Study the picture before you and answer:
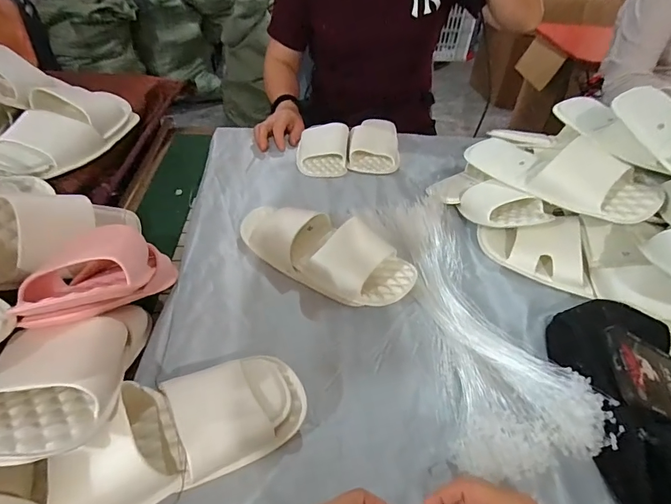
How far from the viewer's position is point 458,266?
1.931 ft

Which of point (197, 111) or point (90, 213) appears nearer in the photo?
point (90, 213)

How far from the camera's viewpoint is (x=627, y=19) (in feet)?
3.236

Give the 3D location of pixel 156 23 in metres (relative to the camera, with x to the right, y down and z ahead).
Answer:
(-0.967, -1.229, 2.198)

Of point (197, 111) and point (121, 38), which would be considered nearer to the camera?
point (121, 38)

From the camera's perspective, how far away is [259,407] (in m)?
0.377

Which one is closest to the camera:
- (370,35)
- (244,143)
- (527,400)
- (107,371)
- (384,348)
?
(107,371)

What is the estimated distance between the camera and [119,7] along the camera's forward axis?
2016mm

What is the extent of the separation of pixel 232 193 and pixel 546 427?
549mm

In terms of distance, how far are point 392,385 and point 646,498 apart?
0.229 m

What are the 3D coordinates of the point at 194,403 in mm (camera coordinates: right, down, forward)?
(-126, 135, 364)

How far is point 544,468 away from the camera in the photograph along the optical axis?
0.372m

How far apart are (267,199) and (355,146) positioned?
220 millimetres

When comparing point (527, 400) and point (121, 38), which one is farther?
point (121, 38)

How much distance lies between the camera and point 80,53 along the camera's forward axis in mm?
1921

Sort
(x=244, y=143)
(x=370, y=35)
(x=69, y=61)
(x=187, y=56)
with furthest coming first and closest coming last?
1. (x=187, y=56)
2. (x=69, y=61)
3. (x=370, y=35)
4. (x=244, y=143)

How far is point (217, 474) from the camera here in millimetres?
342

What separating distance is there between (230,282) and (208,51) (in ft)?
8.053

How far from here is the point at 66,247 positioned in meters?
0.419

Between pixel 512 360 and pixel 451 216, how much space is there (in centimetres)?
29.2

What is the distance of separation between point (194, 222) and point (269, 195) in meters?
0.135

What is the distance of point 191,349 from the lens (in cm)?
46.2

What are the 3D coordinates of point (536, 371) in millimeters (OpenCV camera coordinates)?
(205, 122, 422)
